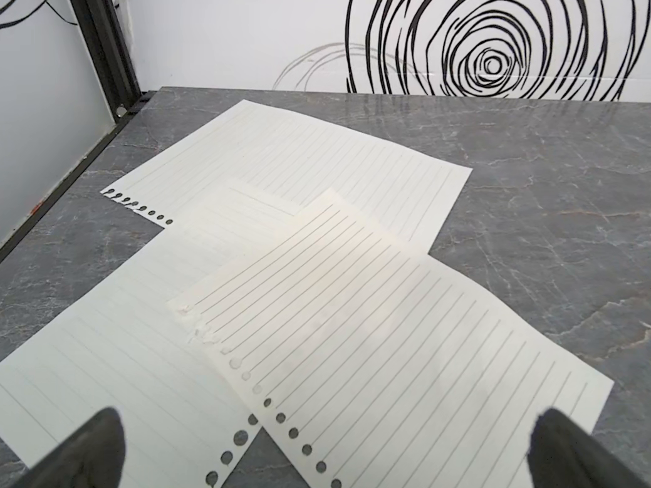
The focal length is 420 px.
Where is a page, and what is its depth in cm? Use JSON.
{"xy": [286, 152], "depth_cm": 37.7}
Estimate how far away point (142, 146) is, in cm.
39.1
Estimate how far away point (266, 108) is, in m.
0.440
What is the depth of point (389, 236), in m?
0.294
